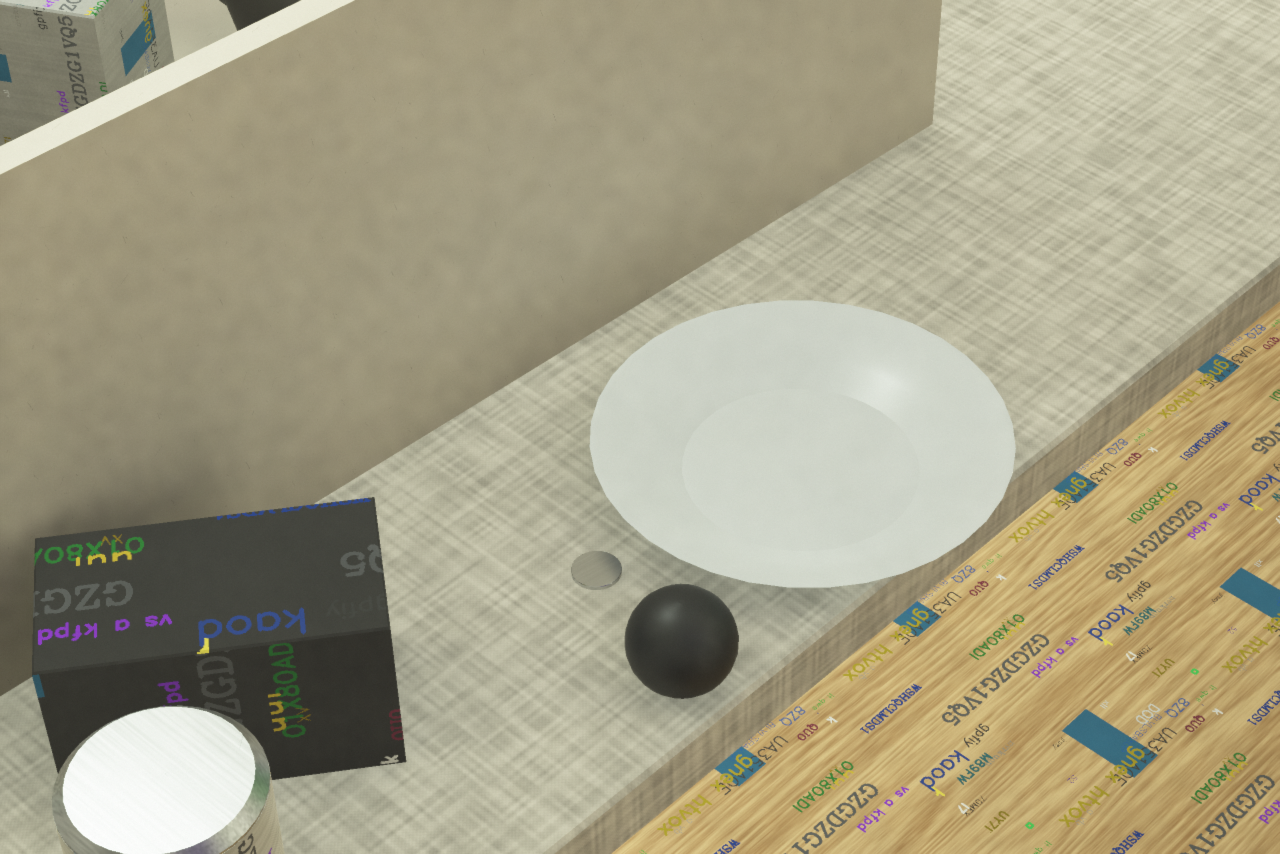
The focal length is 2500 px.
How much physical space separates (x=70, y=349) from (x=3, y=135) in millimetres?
142

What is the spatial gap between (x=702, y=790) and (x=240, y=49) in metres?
1.186

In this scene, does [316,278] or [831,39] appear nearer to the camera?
[316,278]

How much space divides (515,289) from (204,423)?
0.158 m

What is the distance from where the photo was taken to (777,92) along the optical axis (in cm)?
111.1

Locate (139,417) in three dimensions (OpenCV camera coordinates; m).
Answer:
(-0.185, -0.004, 0.928)

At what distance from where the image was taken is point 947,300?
43.90 inches

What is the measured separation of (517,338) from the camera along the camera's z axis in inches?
41.97

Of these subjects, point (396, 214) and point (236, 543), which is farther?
point (396, 214)

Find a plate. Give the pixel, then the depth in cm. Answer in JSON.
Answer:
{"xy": [802, 444], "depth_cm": 104.1}

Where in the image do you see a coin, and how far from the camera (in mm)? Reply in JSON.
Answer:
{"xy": [596, 570], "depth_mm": 991}

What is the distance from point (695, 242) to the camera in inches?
44.23

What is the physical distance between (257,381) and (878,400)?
0.265m

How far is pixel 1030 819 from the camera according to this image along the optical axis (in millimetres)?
1945

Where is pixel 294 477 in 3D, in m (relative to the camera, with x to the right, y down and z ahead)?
(-0.139, 0.020, 1.007)

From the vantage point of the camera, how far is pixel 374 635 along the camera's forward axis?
0.874 metres

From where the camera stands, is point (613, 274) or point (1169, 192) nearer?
point (613, 274)

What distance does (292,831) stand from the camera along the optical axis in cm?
89.9

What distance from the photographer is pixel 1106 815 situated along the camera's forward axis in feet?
6.388
